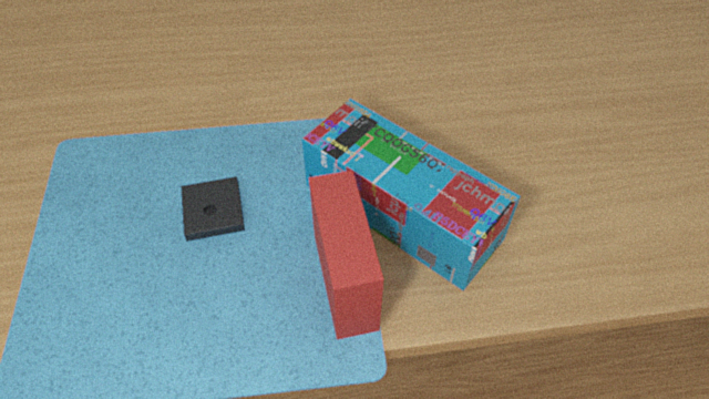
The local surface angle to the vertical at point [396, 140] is 90°.
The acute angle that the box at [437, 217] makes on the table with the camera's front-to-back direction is 50°.
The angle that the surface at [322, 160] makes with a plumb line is 1°.
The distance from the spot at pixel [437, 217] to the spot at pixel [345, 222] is 4 in.
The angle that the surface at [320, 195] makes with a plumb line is 90°.
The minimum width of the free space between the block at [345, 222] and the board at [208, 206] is 3 in.
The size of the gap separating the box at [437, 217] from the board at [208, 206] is 3 in.
